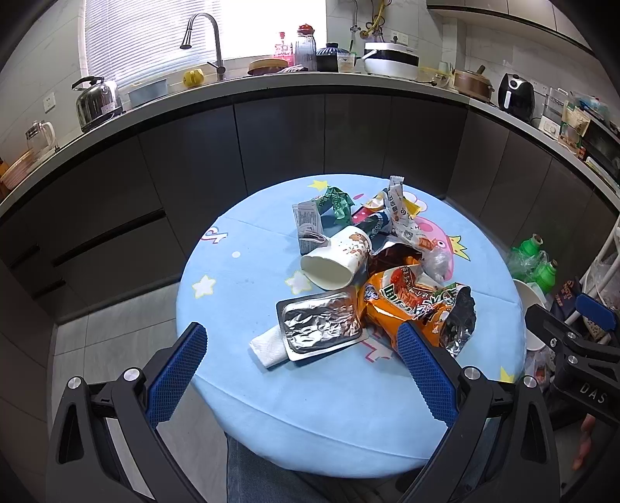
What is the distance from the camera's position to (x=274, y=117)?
0.722 meters

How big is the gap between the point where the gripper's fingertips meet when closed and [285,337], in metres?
0.126

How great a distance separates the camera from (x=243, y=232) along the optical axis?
0.394 meters

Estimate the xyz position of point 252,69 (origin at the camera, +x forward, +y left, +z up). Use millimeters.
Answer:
(787, 229, 846)

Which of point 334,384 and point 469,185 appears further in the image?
point 469,185

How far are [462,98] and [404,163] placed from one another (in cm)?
61.6

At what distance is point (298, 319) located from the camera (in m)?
0.251

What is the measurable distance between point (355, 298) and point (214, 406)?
20.3 cm

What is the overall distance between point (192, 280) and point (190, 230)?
655 millimetres

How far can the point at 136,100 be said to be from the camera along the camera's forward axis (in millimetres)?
746

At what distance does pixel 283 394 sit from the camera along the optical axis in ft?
0.707

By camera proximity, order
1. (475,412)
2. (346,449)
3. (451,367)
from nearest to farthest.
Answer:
(475,412), (451,367), (346,449)

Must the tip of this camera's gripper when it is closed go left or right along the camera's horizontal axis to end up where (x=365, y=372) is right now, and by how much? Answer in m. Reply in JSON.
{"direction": "right", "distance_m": 0.066}

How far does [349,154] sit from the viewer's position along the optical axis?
37.44 inches

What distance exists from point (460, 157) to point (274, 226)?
1486 millimetres

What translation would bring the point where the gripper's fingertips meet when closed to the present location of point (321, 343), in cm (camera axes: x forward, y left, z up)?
(11.2, -1.8, -5.4)

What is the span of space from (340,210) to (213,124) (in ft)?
1.942

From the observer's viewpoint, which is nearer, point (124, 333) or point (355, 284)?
point (355, 284)

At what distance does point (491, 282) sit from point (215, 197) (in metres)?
0.886

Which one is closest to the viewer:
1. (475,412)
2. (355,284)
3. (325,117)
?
(475,412)

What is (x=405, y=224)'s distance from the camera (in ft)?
1.059

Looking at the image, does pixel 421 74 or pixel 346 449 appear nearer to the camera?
pixel 346 449

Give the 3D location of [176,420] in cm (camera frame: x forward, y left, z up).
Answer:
(64.4, 47.7, -60.0)

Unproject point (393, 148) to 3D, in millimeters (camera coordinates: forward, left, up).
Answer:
(1016, -436, 545)

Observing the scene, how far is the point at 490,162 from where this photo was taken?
1015 mm

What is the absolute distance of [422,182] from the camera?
126.8 cm

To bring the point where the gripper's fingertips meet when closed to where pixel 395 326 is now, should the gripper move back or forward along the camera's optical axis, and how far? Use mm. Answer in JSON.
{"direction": "forward", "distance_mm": 89}
